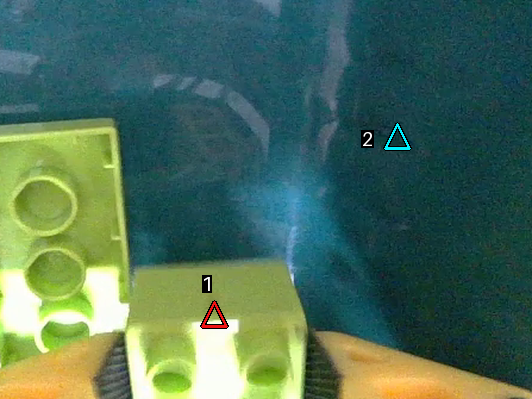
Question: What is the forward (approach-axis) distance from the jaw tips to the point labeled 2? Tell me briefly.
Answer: Looks like 2.0 centimetres.

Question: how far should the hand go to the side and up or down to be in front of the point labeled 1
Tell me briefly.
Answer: Shift 0.1 centimetres to the left and 1.5 centimetres up.

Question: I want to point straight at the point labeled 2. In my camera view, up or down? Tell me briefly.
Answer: Direction: up.

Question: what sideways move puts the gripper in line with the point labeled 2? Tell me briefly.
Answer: 3.6 centimetres to the right, roughly.

